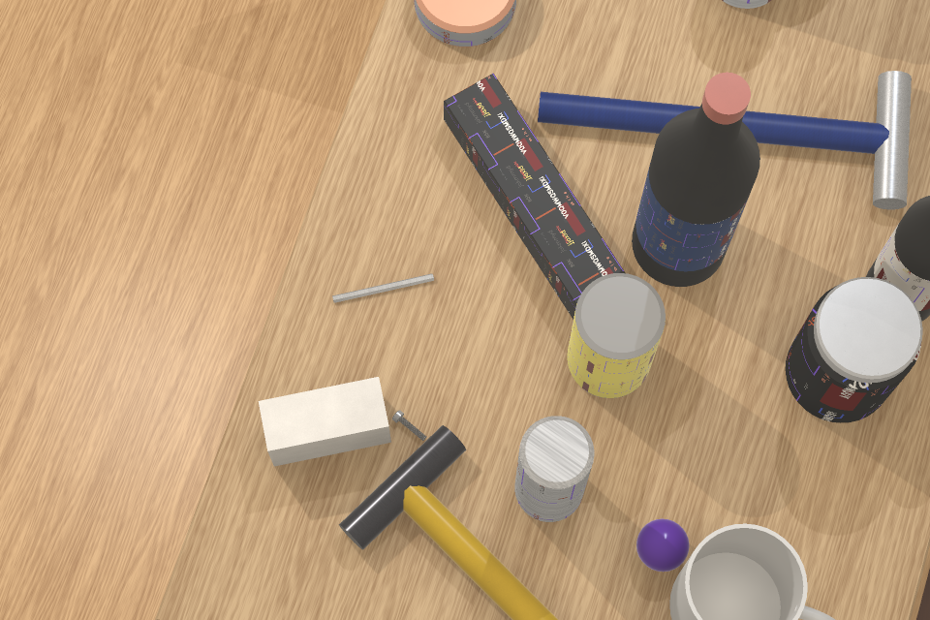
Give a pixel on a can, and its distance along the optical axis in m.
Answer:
[553, 468], 1.385 m

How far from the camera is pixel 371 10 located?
2478mm

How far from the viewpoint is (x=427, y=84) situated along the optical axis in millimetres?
1615

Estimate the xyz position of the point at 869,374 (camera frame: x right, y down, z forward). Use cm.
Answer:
(29.0, 4.6, 141.1)

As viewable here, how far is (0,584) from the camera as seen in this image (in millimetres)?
2266

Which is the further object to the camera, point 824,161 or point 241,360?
point 241,360

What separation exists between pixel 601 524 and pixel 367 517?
0.591 ft

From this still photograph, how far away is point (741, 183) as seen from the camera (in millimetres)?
1379

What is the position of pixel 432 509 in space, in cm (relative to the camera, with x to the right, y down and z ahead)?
(-2.5, 15.1, 148.6)

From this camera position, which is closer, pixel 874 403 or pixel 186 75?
pixel 874 403

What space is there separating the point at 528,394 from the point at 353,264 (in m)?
0.175

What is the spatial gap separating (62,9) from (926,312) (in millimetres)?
1341

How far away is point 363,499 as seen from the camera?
4.968ft

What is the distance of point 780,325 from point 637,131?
0.641 feet

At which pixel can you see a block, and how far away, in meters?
(325, 421), 1.477 meters

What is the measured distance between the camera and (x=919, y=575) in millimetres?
1498

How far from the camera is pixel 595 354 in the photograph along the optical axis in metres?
1.431

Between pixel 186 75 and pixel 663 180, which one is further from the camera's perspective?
pixel 186 75

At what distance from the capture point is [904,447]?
1.527 metres
